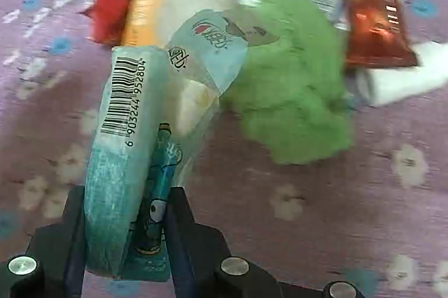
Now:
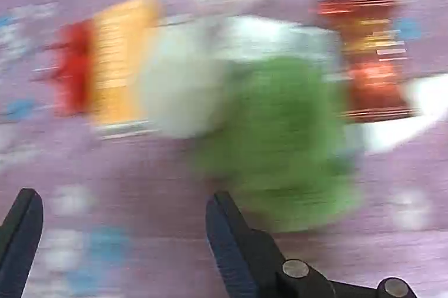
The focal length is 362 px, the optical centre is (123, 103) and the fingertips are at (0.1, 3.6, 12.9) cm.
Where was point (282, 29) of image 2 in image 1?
out of view
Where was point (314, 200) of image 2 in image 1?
[310, 140]
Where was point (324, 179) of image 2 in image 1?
[320, 122]
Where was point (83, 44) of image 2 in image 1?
out of view
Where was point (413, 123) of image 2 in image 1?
[415, 82]
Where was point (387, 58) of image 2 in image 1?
[383, 10]
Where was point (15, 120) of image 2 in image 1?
[56, 54]
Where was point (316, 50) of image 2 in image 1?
[321, 3]
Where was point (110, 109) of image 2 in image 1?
[137, 40]
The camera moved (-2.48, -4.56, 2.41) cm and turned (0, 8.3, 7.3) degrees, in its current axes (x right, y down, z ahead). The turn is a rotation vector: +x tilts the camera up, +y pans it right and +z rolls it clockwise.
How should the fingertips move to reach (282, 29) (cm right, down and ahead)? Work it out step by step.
Match in image 1: out of view, so can't triangulate
Estimated depth ≈ 20.4 cm
Right of the camera ≈ 9.8 cm
Down from the camera ≈ -4.6 cm
From the fingertips = (right, down, depth) − fingertips = (9.8, -4.6, 20.4) − (0.1, 3.6, 12.9) = (9.7, -8.2, 7.5) cm
Would the fingertips close on that exact spot? no
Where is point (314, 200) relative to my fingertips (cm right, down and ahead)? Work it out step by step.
Match in image 1: (310, 140)
Lens distortion: too large to triangulate
Estimated depth ≈ 15.2 cm
Right of the camera ≈ 9.2 cm
Down from the camera ≈ 4.7 cm
From the fingertips = (right, down, depth) − fingertips = (9.2, 4.7, 15.2) − (0.1, 3.6, 12.9) = (9.1, 1.1, 2.3) cm
Would the fingertips close on that exact spot? no
